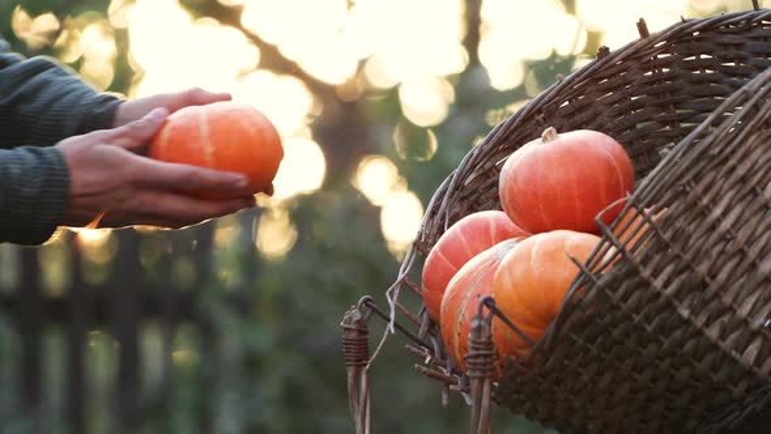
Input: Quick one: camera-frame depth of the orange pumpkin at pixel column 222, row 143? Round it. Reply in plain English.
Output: It's roughly 171 centimetres from the lens.
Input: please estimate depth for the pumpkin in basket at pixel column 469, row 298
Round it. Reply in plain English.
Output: It's roughly 163 centimetres from the lens.
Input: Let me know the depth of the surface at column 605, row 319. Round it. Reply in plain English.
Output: About 148 centimetres.
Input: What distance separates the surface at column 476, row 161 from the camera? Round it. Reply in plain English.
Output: The surface at column 476, row 161 sits about 186 centimetres away.
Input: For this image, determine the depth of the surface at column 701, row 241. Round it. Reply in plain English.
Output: I'd estimate 147 centimetres.
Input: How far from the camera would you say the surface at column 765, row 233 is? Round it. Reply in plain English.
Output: Roughly 149 centimetres.
